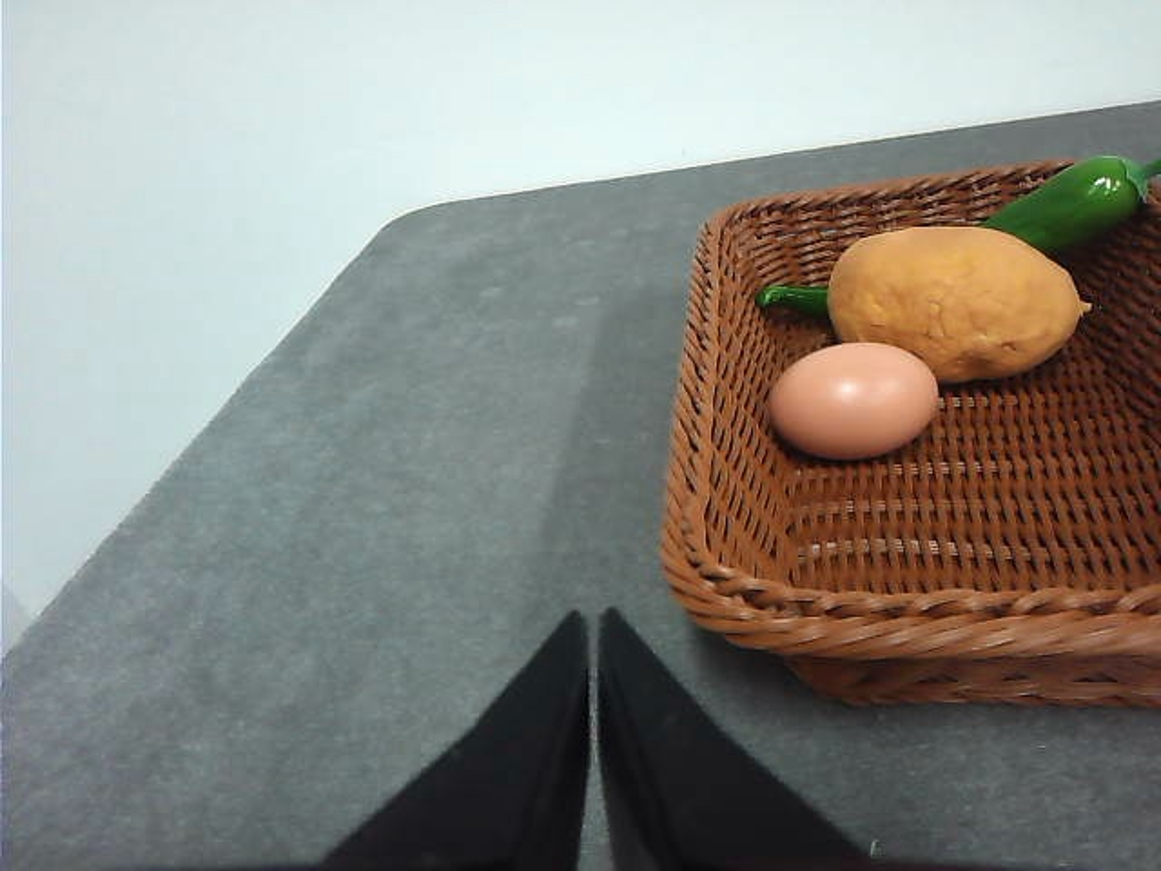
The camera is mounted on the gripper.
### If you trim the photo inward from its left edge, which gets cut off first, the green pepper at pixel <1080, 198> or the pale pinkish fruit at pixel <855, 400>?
The pale pinkish fruit.

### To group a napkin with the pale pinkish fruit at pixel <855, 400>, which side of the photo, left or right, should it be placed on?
Right.

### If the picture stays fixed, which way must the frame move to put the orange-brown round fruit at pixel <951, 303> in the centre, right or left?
Right.

